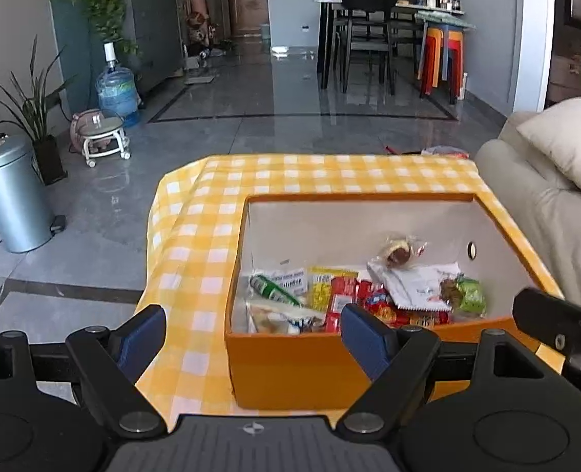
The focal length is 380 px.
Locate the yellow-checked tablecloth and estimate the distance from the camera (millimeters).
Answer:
[200, 247], 545 millimeters

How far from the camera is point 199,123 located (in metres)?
2.283

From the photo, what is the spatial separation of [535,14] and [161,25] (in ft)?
9.463

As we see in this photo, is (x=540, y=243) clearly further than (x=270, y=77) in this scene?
No

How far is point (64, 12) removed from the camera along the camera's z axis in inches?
70.16

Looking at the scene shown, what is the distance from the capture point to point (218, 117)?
92.53 inches

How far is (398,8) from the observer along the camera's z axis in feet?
8.457

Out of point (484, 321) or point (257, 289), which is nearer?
point (484, 321)

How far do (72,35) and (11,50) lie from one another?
0.626 meters

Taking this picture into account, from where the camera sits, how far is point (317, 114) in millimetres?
2379

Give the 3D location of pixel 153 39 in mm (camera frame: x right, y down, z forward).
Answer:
(-1079, -1590, 2665)

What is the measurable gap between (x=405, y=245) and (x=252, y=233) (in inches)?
7.46

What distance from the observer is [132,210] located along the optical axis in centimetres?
141.0

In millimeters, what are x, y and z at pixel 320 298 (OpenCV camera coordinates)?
(36, 72, 439)

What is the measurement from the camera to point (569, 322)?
102 millimetres

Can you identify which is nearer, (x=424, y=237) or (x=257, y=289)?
(x=257, y=289)

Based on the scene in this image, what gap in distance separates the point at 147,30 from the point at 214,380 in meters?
2.958

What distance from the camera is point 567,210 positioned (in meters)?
0.656
